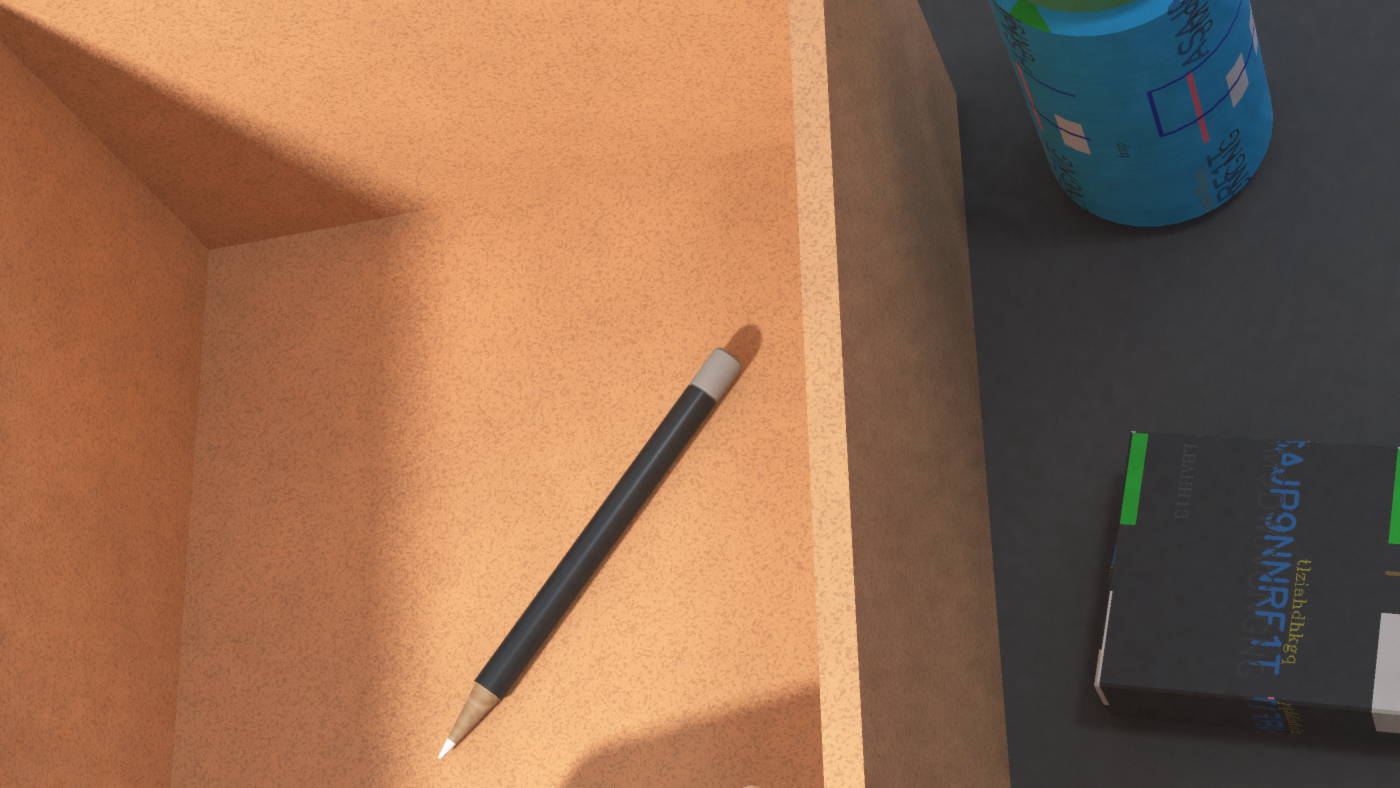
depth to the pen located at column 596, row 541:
749 mm
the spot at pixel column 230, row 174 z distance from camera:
808 mm
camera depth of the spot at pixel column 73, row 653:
726 mm
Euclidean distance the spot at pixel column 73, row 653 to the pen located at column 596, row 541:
151 mm
